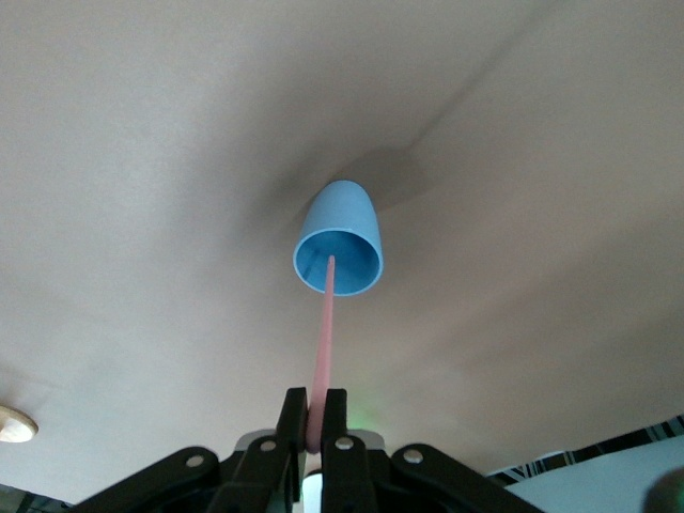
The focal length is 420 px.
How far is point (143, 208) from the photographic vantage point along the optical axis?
44.8cm

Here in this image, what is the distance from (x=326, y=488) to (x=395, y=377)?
1.889 ft

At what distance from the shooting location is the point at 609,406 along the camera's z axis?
0.666 meters

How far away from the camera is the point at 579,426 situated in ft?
2.331

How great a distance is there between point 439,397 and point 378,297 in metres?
0.250

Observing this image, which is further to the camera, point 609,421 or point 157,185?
point 609,421

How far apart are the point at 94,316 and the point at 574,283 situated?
0.627m

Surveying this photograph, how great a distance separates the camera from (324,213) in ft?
1.146

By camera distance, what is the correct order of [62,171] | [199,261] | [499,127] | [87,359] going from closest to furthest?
1. [499,127]
2. [62,171]
3. [199,261]
4. [87,359]

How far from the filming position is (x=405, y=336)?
22.81 inches

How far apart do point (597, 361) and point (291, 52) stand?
1.905 ft

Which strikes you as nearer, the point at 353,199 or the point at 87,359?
the point at 353,199

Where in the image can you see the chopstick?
(324, 321)

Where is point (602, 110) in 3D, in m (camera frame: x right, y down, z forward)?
(0.231, -0.132, 0.367)

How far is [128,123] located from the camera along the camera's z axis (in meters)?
0.387

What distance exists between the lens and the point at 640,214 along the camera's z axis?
43.3cm

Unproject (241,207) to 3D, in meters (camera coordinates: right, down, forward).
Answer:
(-0.112, -0.054, 0.446)

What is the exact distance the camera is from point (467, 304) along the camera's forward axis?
0.534 m
